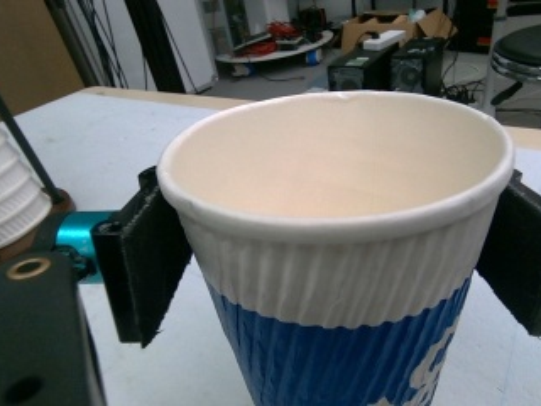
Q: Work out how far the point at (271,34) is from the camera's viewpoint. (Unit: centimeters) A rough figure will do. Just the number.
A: 276
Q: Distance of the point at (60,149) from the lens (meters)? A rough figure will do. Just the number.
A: 0.43
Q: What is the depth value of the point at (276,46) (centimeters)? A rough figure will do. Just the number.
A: 273
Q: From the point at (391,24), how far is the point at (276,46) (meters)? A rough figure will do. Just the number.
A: 0.90
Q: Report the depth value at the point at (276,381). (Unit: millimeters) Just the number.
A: 79
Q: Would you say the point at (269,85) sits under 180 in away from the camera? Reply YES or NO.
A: YES
